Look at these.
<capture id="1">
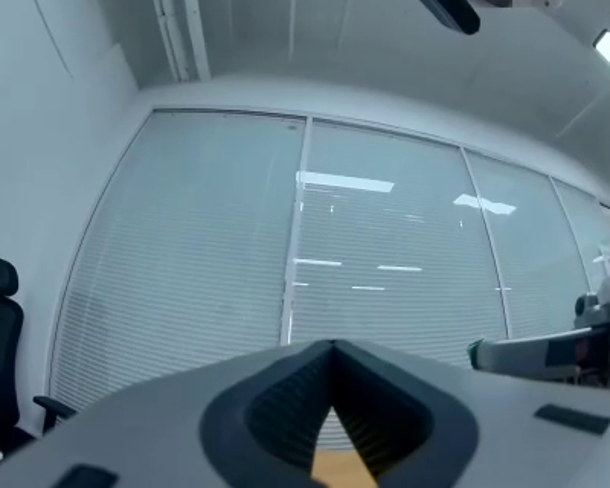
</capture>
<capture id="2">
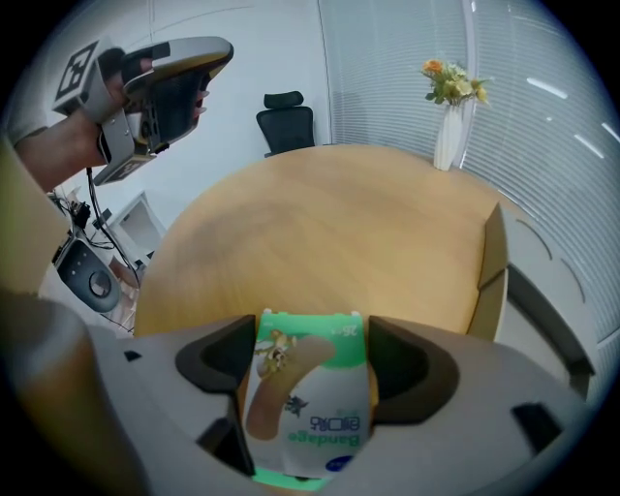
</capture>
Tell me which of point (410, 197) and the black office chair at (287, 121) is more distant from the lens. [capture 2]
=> the black office chair at (287, 121)
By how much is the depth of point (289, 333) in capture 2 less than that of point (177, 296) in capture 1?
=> 79.1 centimeters
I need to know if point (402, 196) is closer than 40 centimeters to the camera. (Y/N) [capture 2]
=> Y
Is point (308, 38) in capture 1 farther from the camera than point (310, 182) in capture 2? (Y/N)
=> Y
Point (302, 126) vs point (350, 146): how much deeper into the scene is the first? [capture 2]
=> 52.3 centimeters
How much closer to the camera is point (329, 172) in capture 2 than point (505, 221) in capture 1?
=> 75.5 centimeters
